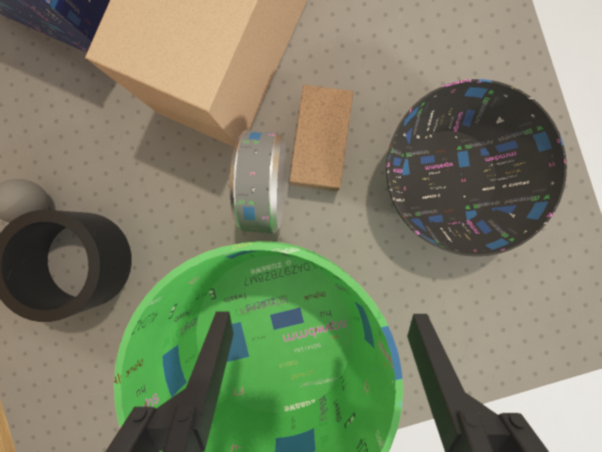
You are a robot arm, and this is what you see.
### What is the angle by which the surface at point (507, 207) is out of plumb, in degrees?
35 degrees

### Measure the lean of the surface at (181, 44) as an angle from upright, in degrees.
90 degrees

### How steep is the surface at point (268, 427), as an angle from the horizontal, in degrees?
76 degrees

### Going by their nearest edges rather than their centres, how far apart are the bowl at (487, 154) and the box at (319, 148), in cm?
3.8 centimetres

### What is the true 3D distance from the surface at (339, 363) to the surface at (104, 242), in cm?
24.6 centimetres

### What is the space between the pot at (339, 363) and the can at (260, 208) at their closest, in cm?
0.8 centimetres

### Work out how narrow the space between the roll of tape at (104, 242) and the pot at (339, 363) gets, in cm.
6.5 centimetres

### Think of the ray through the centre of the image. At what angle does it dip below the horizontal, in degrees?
89 degrees

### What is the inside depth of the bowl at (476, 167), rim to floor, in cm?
5.0 centimetres

